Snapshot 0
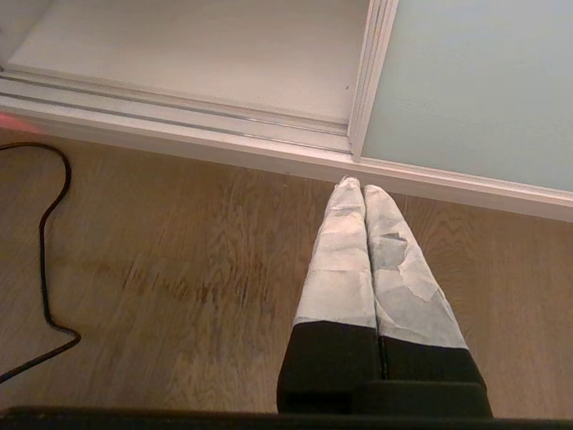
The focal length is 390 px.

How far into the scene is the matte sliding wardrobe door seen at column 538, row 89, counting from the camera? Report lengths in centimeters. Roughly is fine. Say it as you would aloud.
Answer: fifty-two centimetres
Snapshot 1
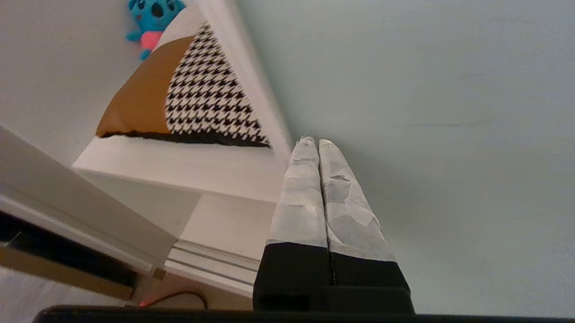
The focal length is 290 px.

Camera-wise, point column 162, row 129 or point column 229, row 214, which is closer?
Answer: point column 162, row 129
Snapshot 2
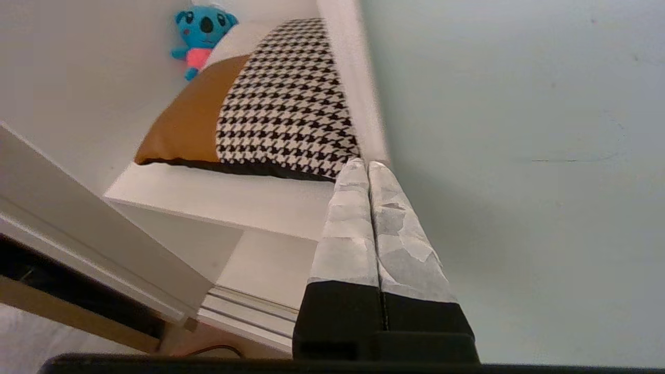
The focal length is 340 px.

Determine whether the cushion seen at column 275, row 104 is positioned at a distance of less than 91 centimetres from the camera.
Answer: yes
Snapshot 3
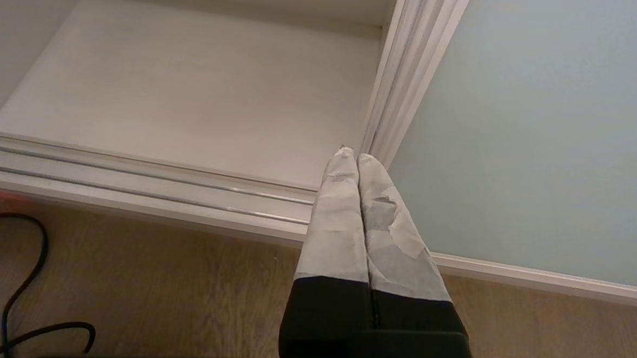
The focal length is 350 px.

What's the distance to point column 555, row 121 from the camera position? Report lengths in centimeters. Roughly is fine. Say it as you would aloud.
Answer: thirty centimetres
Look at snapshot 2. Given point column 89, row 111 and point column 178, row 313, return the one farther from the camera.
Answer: point column 178, row 313
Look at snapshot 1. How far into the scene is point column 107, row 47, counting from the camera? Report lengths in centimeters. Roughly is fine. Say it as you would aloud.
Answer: sixty-nine centimetres
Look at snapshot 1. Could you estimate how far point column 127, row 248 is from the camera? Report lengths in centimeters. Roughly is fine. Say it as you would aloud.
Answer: eighty-six centimetres
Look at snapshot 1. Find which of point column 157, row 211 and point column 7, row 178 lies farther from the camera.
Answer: point column 157, row 211
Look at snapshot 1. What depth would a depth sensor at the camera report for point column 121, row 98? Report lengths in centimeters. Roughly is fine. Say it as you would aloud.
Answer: fifty-six centimetres
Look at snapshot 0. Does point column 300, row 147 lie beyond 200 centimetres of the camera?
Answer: no
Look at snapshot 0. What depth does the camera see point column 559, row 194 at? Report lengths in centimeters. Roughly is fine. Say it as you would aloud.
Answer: seventy-two centimetres
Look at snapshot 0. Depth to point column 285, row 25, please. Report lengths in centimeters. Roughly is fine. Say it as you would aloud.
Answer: ninety-one centimetres
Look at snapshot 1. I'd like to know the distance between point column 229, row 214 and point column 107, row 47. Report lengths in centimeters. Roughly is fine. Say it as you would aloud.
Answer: sixty-two centimetres
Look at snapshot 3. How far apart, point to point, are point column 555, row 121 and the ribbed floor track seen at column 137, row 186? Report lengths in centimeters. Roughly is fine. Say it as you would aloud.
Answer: sixty-nine centimetres
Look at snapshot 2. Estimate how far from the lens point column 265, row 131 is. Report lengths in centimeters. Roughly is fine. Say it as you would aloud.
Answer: forty-nine centimetres
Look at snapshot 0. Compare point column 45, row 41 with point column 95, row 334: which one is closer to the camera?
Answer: point column 95, row 334
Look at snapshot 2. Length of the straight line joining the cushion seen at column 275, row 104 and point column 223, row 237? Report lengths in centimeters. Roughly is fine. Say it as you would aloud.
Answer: sixty-four centimetres
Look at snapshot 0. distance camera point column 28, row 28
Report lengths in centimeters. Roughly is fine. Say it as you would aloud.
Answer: ninety centimetres
